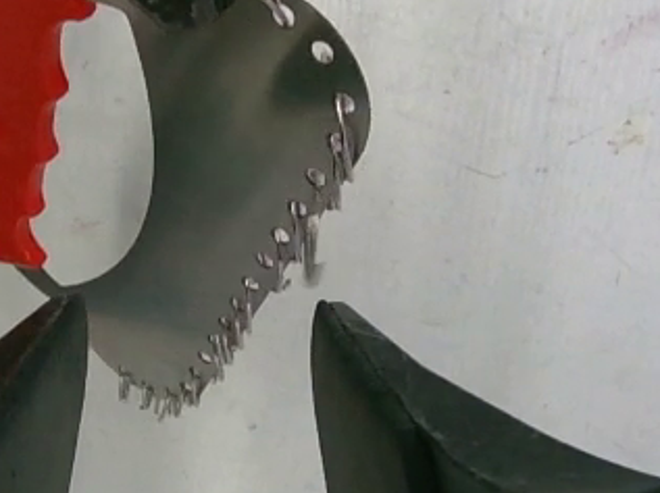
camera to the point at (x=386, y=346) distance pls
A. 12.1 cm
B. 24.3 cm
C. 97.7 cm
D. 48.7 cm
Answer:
A
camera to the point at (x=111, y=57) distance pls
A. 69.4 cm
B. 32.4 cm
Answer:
B
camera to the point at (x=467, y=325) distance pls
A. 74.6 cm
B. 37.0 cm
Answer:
B
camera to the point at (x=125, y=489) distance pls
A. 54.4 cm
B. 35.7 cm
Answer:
B
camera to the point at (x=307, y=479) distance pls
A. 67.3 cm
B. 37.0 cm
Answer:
B
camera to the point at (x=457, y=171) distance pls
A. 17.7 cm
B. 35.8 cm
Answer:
B
